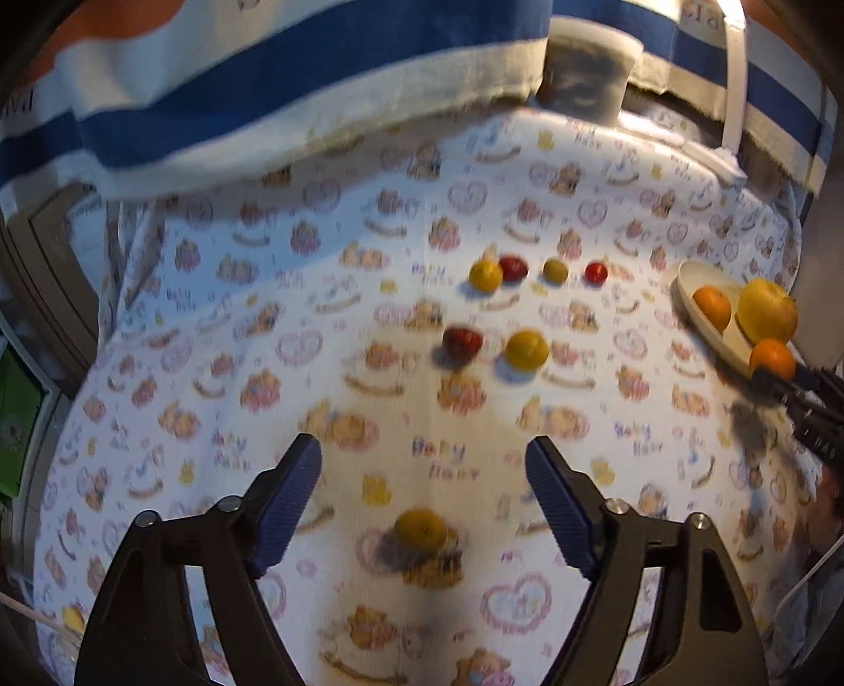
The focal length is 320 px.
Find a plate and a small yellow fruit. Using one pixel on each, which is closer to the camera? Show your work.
Plate: at (687, 277), depth ≈ 28.3 cm
Small yellow fruit: at (485, 275), depth ≈ 24.9 cm
Compare the depths: 24.9 < 28.3
Closer to the camera: small yellow fruit
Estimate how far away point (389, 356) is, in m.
0.220
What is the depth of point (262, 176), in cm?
23.6
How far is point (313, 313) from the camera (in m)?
0.249
